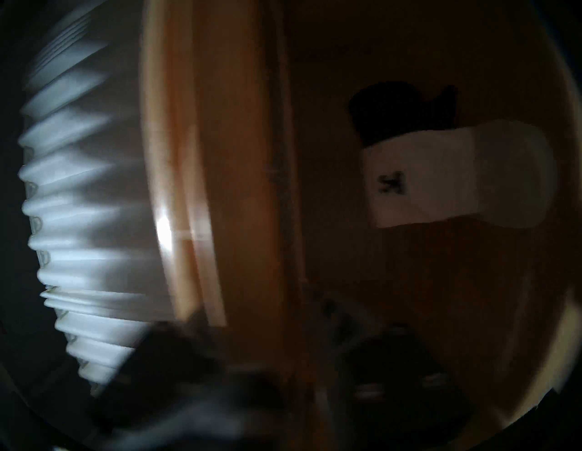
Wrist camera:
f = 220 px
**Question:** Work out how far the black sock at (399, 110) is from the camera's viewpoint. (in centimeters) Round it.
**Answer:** ~17 centimeters.

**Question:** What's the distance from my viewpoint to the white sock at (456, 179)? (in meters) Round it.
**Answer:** ~0.15 meters.

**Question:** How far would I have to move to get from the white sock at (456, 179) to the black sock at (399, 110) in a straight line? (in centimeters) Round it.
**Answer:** ~7 centimeters.

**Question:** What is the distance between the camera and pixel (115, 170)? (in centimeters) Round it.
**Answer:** ~98 centimeters.

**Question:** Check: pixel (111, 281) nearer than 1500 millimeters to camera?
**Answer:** Yes.

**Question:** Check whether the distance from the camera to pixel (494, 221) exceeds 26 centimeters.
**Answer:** No.

